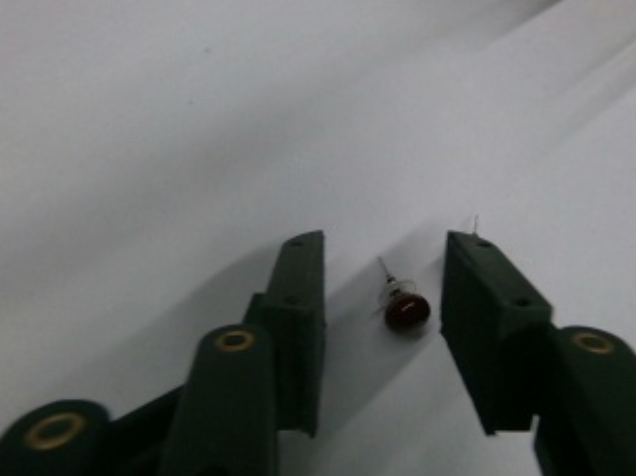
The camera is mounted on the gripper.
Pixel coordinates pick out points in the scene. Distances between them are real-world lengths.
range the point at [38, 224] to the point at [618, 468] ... 13.0 centimeters.
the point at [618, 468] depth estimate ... 4.7 centimeters.
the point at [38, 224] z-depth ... 11.9 centimeters.
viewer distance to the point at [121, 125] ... 12.8 centimeters.
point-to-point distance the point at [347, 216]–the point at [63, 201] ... 7.5 centimeters.
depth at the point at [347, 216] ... 12.8 centimeters.
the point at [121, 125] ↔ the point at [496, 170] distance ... 11.1 centimeters.
